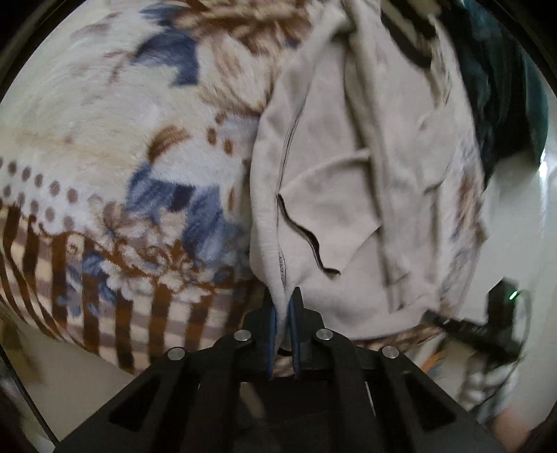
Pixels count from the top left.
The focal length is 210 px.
Report the depth value at the surface at column 376, row 159. Report lengths in centimeters.
16.6 cm.

distance from the surface at column 260, row 347 to the beige garment at column 347, row 167 in centimeters?
14.9 cm.

is the surface at column 313, row 373 nearer to camera compared to the flowered fleece blanket at column 104, row 146
Answer yes or no.
Yes.

How far is the flowered fleece blanket at column 104, row 146 away from the surface at column 315, row 117 in centimeters?
17.3 cm.

